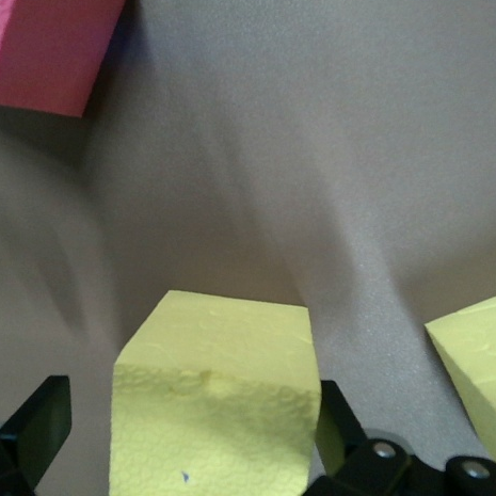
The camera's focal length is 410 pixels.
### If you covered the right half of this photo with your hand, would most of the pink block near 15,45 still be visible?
yes

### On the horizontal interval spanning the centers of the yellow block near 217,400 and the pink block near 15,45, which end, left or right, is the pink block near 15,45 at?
left

